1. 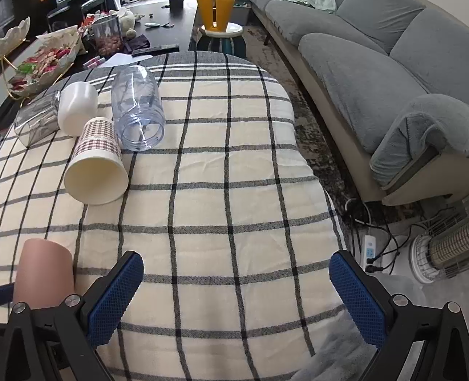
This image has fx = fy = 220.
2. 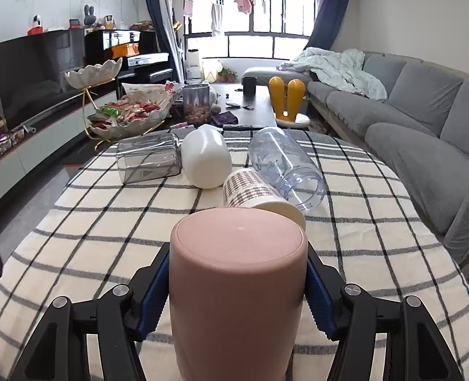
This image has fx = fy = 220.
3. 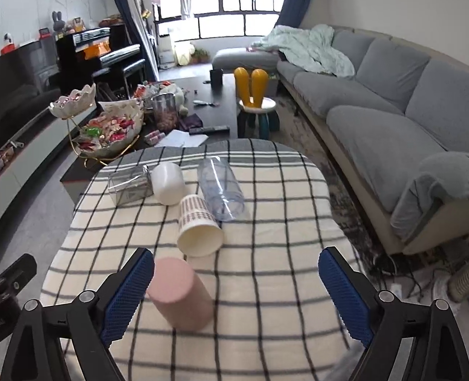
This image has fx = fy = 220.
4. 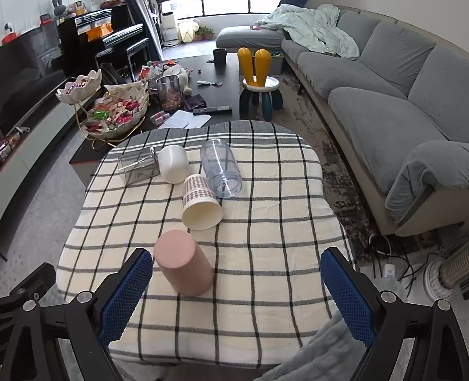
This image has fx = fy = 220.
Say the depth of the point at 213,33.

Roughly 3.848 m from the viewpoint.

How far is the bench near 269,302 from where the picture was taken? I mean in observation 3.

It's about 0.295 m away.

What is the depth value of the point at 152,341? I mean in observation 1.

I'd estimate 0.164 m.

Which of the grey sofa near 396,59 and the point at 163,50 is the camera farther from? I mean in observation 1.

The grey sofa near 396,59 lies farther out.

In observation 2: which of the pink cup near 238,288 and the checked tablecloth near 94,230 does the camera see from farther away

The farther one is the checked tablecloth.

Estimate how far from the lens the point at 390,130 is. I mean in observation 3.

Roughly 0.821 m from the viewpoint.

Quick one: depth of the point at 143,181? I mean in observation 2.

0.323 m.

